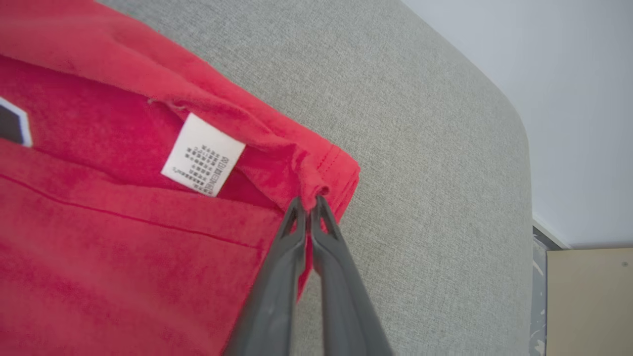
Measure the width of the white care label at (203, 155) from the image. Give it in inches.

Best guess: 1.1 in.

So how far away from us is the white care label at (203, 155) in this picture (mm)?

Maybe 114 mm.

